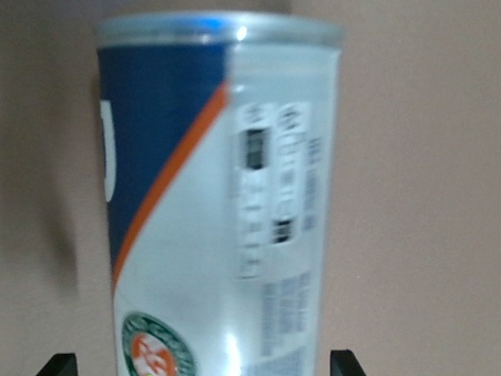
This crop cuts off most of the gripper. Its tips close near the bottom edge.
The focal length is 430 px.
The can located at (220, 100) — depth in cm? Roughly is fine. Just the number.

11

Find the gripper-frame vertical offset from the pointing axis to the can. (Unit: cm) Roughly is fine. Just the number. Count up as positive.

+9

